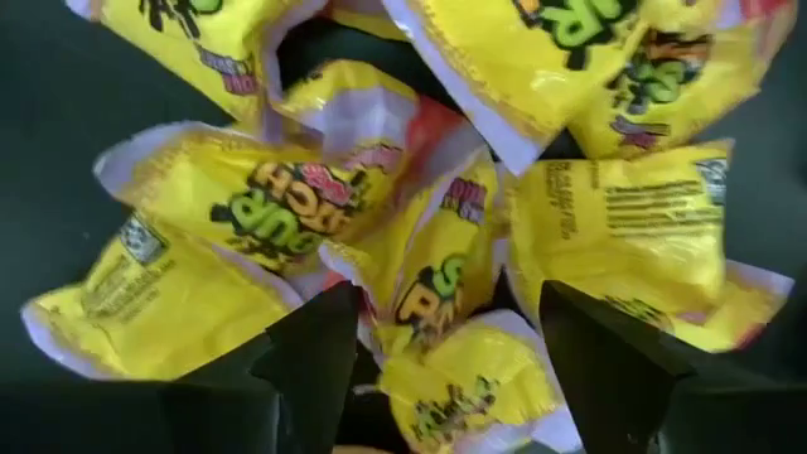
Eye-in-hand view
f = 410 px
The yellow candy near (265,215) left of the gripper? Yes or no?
yes

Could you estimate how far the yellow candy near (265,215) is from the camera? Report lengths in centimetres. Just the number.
10.2

